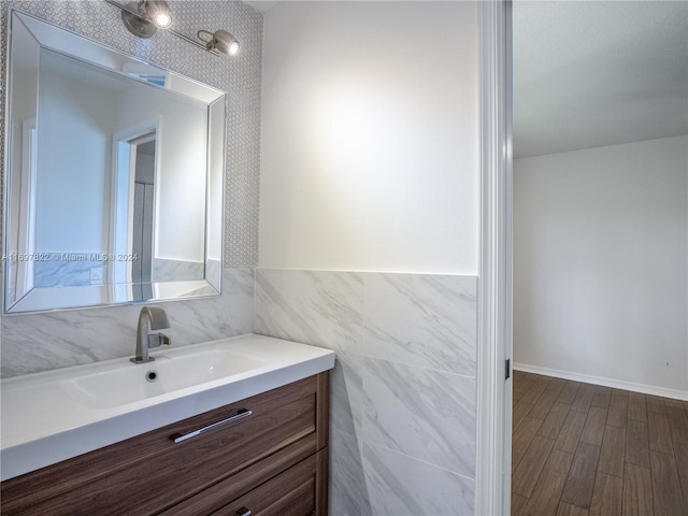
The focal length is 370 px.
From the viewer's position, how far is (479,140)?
1.18 m

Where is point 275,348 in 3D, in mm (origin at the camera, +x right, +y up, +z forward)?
(-285, -379, 1527)

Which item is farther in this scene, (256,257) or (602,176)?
(602,176)

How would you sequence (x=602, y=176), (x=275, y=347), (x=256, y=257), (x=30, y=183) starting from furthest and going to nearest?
1. (x=602, y=176)
2. (x=256, y=257)
3. (x=275, y=347)
4. (x=30, y=183)

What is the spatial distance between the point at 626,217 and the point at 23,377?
4894 millimetres

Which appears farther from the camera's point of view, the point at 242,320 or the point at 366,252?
the point at 242,320

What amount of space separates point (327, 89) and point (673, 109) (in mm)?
3164

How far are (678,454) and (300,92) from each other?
3.44 metres

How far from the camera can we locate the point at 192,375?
1.41 meters

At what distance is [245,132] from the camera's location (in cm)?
179

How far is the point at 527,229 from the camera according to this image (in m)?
4.51

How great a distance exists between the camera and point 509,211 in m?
1.22

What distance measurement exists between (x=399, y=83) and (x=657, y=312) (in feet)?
13.0

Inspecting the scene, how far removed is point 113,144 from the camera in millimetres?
1296

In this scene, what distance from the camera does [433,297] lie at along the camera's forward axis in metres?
1.25

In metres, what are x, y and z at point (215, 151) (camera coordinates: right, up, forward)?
(-0.58, 0.48, 1.65)

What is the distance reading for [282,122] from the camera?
5.78 feet

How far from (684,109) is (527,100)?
1345 millimetres

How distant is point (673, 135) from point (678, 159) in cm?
24

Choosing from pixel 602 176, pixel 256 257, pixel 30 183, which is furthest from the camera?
pixel 602 176

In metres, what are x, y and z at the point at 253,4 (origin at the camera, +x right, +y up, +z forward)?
(-0.45, 1.24, 1.80)

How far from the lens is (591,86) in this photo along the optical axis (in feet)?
8.71

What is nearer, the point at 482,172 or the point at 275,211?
the point at 482,172
